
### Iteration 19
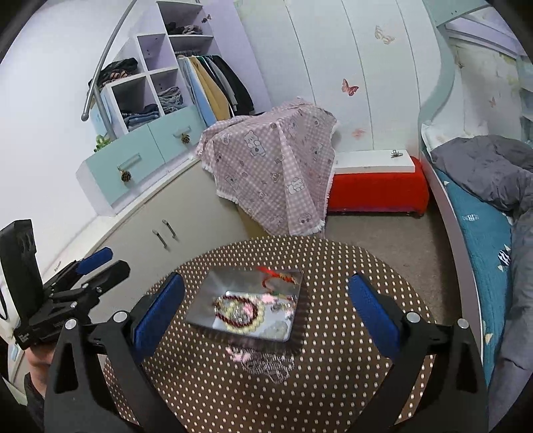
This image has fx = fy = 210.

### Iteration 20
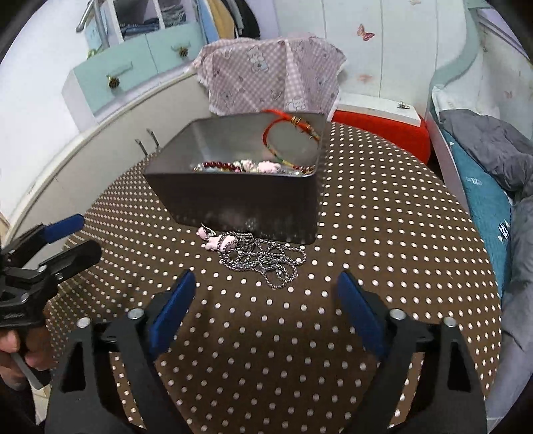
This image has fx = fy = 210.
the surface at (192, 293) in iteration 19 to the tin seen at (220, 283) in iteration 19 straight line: 9.0 cm.

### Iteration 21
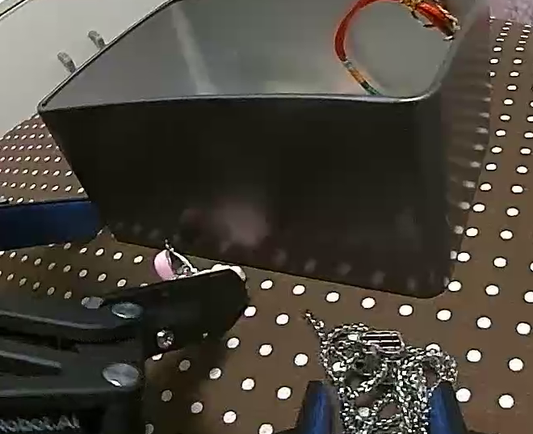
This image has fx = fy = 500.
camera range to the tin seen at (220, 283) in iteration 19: 30.9 cm.
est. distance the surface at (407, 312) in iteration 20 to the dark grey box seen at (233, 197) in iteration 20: 14.7 cm.
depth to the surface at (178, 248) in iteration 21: 18.8 cm.
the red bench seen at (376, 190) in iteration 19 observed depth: 118.5 cm.
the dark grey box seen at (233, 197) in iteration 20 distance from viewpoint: 13.4 cm.
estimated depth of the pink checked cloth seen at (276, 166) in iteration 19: 93.8 cm.
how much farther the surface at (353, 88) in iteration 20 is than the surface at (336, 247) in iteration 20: 103.2 cm.
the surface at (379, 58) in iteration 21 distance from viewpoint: 19.0 cm.
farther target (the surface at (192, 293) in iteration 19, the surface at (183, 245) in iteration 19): The surface at (183, 245) in iteration 19.
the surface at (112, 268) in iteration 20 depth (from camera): 17.3 cm.
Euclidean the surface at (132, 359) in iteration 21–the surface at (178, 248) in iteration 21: 8.7 cm.
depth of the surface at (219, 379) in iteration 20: 10.2 cm.
